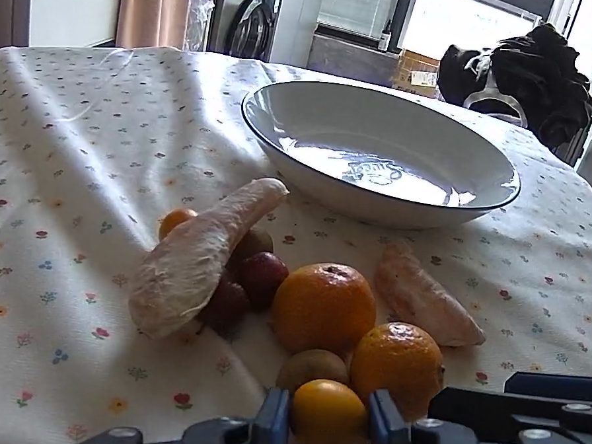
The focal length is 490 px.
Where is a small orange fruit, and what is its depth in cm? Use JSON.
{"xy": [324, 306], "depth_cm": 19.4}
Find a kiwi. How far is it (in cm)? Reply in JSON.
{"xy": [309, 367], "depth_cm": 17.8}
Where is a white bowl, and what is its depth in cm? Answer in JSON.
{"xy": [378, 158], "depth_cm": 37.9}
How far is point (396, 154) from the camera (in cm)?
39.0
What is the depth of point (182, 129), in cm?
34.8
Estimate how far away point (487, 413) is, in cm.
13.1
